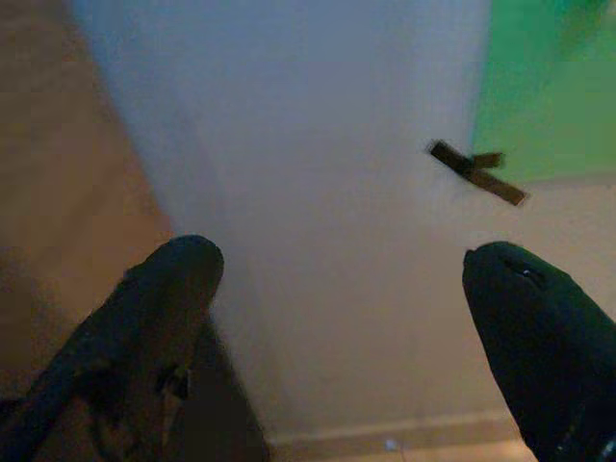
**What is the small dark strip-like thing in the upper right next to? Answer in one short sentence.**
It is next to the corner of a green panel.

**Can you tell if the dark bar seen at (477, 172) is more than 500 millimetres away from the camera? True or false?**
False

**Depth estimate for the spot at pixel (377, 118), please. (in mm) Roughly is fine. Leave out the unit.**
365

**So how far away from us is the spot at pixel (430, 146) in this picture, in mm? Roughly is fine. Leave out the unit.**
385

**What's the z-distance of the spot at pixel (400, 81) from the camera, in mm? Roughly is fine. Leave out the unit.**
345

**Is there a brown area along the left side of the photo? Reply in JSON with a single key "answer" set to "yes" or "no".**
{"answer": "yes"}

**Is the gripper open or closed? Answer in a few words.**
It is open.

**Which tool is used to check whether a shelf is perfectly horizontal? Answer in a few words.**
A spirit level

